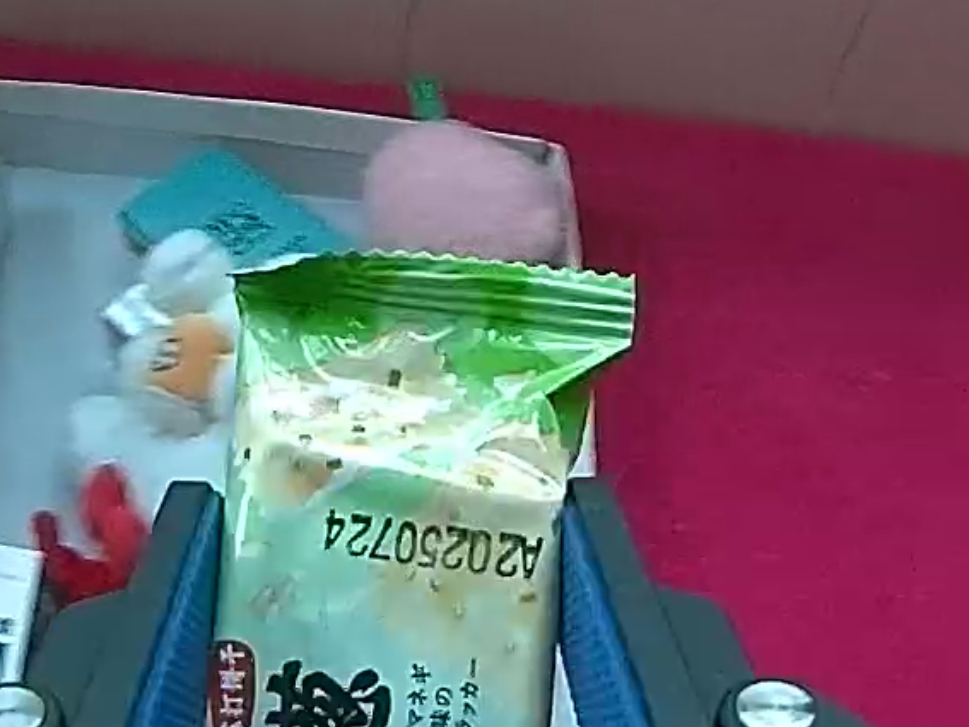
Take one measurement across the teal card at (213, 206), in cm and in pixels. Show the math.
Actual size ≈ 7.2 cm
Opposite edges: (138, 193), (336, 228)
Size in pixels = √((336 - 138)² + (228 - 193)²) = 201 px
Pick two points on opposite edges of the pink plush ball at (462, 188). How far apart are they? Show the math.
Actual size ≈ 7.4 cm
Opposite edges: (364, 180), (575, 198)
Size in pixels = √((575 - 364)² + (198 - 180)²) = 212 px
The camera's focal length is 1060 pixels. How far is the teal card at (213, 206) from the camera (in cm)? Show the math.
Distance from the camera = focal length · actual size / size in pixels = 1060 · 7.2 / 201 = 38.0 cm
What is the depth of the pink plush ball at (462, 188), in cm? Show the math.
Distance from the camera = focal length · actual size / size in pixels = 1060 · 7.4 / 212 = 37.0 cm
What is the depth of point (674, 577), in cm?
32.4
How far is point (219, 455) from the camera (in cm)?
26.9
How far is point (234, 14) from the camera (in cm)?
44.5
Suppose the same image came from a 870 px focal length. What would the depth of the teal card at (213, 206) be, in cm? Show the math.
Distance from the camera = focal length · actual size / size in pixels = 870 · 7.2 / 201 = 31.2 cm
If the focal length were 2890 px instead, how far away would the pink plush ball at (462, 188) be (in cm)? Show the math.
Distance from the camera = focal length · actual size / size in pixels = 2890 · 7.4 / 212 = 100.9 cm
